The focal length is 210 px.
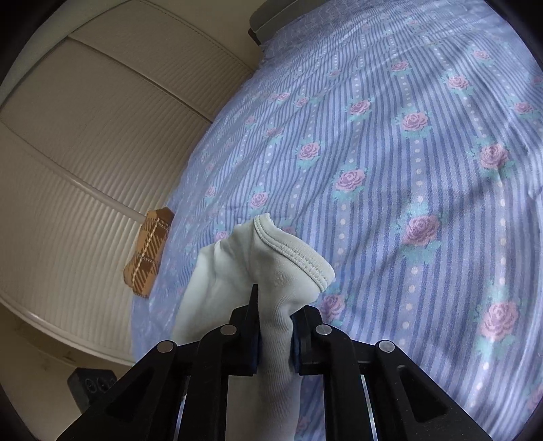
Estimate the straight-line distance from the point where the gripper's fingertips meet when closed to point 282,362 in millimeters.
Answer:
50

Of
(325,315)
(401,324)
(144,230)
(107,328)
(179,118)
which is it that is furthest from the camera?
(179,118)

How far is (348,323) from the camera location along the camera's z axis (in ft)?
0.342

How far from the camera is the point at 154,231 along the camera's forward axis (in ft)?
1.524

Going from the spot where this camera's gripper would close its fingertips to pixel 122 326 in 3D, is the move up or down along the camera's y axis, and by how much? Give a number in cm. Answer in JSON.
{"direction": "down", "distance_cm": 52.9}

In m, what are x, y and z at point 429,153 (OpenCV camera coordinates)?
(0.096, -0.050, 0.096)

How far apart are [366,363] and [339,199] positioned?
0.105m

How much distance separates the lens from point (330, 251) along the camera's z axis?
0.129m

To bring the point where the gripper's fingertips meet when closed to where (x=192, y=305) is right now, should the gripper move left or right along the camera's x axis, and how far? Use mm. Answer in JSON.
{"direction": "left", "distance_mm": 79}

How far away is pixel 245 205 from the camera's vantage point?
0.735 feet

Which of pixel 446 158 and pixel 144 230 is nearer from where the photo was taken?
pixel 446 158

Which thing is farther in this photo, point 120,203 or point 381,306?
point 120,203

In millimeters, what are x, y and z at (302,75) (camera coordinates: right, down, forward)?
(51, -289, 300)

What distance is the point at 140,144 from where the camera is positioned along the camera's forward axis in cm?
106.6

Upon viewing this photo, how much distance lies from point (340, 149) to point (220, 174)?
0.231m

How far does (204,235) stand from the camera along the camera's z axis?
27.0cm

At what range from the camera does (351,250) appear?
0.119 metres

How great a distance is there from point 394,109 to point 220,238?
0.223 metres

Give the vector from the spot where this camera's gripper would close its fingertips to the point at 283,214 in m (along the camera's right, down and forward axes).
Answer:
(0.006, -0.053, 0.050)

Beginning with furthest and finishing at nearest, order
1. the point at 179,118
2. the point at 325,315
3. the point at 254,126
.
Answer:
the point at 179,118
the point at 254,126
the point at 325,315

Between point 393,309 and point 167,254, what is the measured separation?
43.0 centimetres

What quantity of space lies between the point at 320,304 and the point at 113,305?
1.314m

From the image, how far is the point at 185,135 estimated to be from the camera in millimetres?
1285

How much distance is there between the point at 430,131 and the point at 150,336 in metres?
0.523

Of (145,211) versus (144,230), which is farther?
(145,211)

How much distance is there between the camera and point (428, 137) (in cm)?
9.9

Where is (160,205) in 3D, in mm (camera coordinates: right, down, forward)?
(-721, -176, 1178)
